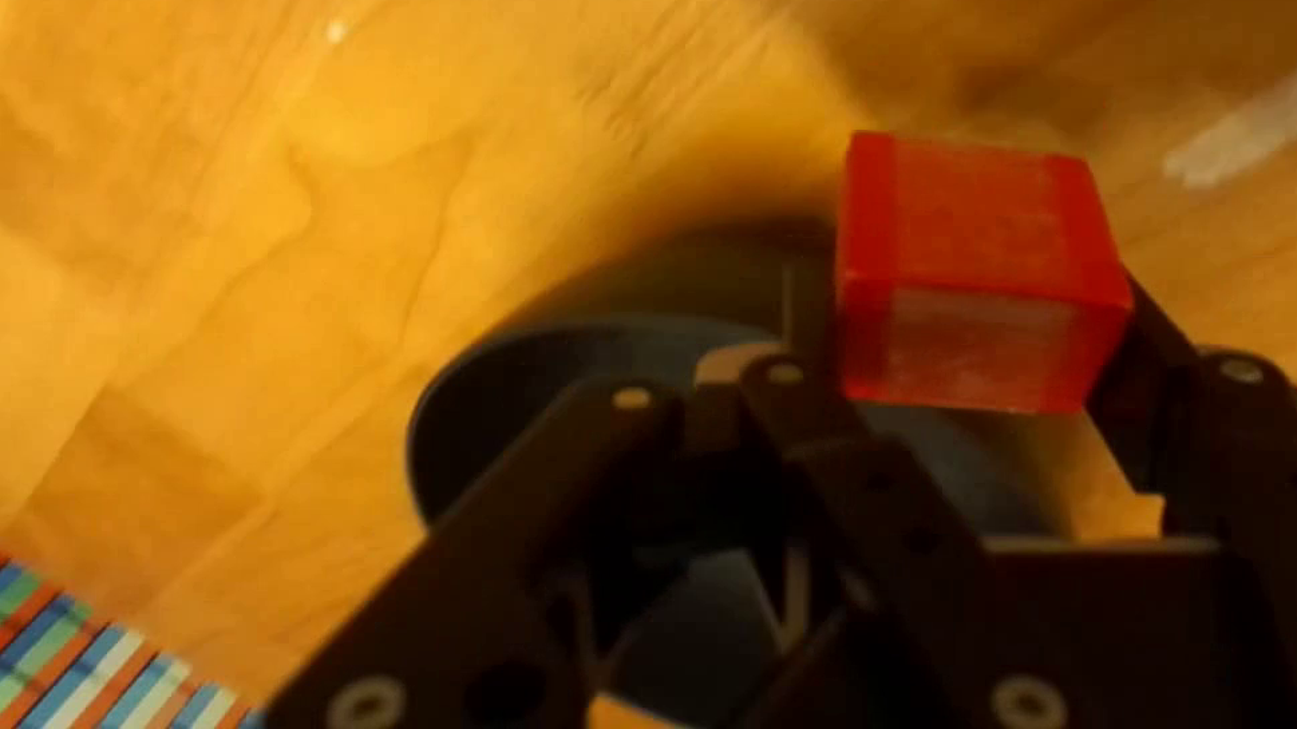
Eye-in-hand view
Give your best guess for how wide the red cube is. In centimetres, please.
Around 4.4 cm
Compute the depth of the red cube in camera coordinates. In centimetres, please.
Around 15.7 cm
